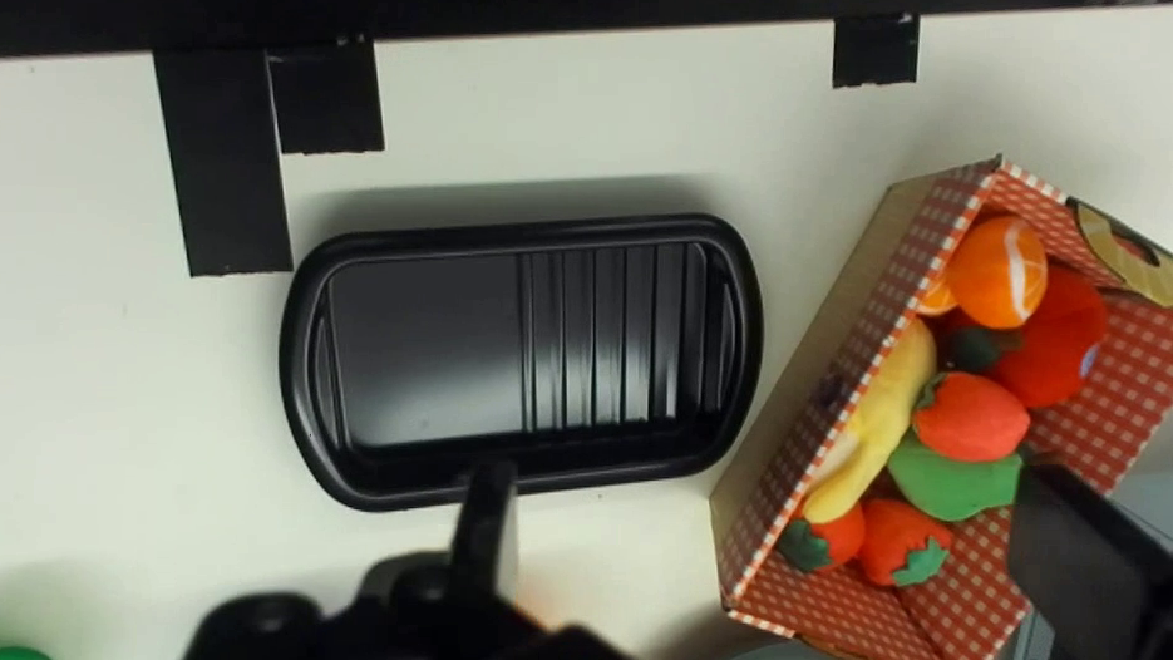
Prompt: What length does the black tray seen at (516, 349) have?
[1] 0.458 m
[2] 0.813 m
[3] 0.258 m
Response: 3

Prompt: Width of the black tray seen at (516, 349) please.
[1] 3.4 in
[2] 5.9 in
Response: 2

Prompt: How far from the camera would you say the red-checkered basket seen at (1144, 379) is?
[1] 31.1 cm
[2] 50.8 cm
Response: 2

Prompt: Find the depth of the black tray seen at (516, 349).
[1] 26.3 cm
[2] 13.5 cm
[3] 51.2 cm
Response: 3

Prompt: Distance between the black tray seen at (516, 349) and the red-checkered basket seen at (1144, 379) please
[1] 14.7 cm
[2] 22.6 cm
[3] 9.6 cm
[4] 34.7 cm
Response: 4

